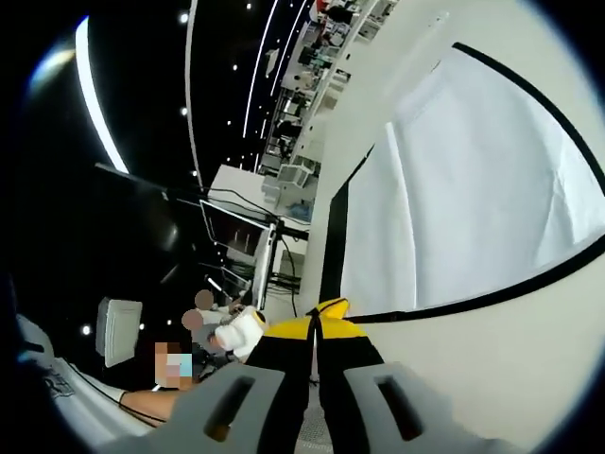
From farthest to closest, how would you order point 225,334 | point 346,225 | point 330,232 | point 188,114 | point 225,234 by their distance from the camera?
point 188,114 > point 225,234 > point 330,232 > point 346,225 > point 225,334

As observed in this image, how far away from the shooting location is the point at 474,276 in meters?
0.11

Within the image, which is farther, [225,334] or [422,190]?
[225,334]

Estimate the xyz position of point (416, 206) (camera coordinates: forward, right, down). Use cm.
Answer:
(19.9, 11.8, -2.7)

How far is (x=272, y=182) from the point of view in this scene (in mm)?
3878

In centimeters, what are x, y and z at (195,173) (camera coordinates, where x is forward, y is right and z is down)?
(354.8, -241.2, -120.2)

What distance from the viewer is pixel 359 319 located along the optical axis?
0.844 ft

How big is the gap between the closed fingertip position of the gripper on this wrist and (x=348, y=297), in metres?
0.19

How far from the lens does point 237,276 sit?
1.41 m

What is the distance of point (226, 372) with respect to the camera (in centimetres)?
5.3

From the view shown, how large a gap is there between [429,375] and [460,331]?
49 millimetres

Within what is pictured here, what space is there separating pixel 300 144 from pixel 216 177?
8.433 feet

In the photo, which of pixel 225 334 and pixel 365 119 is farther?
pixel 365 119

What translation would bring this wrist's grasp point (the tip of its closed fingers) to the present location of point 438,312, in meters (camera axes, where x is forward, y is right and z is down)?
(0.015, 0.109, 0.011)

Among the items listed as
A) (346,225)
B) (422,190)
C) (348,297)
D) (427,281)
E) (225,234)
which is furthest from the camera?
(225,234)

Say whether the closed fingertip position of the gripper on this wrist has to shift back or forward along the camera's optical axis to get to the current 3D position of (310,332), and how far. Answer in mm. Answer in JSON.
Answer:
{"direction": "back", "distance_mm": 31}

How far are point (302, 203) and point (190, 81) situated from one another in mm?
3082

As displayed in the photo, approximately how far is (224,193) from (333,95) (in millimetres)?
3107

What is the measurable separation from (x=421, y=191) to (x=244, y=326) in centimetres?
28.3

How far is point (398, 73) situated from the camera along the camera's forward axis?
0.31 meters

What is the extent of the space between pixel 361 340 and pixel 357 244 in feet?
0.83

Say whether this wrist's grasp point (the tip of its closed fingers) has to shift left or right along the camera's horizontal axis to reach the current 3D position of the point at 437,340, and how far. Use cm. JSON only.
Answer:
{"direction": "right", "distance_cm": 10.6}

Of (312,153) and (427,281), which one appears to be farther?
(312,153)

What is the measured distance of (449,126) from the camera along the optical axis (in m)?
0.16

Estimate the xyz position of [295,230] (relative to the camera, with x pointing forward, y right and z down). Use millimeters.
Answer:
(805, -62, -3)

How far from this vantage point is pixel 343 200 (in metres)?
0.46

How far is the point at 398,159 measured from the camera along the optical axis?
0.827 ft
